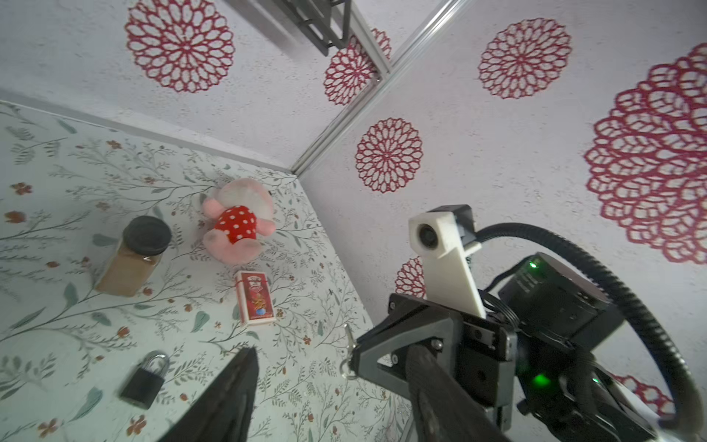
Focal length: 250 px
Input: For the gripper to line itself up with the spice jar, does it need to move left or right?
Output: left
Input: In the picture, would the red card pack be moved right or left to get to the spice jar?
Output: left
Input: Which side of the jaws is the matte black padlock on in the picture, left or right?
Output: left
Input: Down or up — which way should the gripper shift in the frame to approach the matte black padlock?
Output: down
